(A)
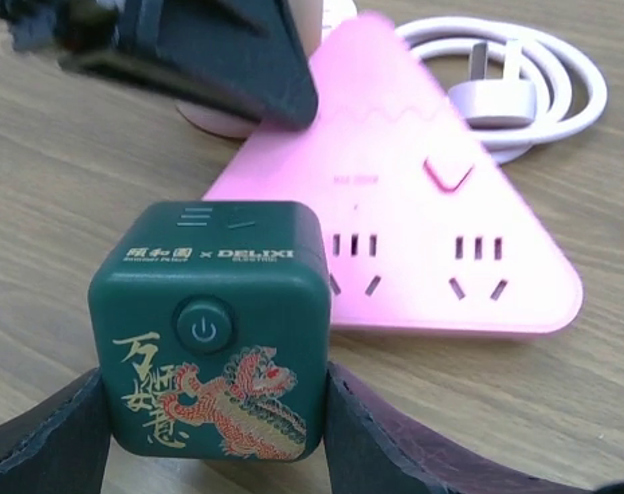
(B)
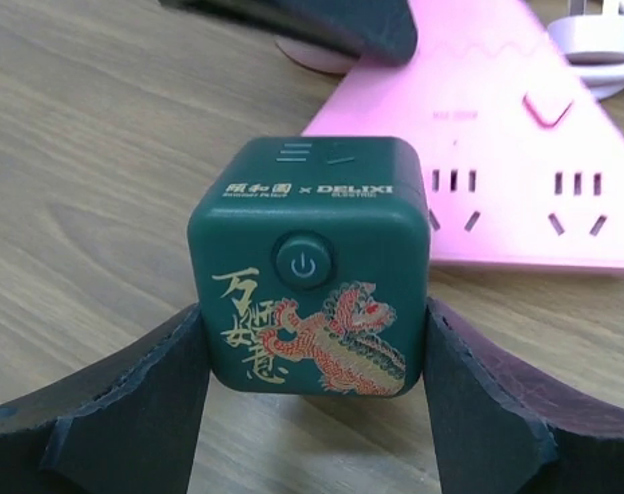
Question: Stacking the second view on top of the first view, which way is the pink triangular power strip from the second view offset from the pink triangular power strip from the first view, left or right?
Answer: right

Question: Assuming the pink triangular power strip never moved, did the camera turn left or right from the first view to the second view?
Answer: left

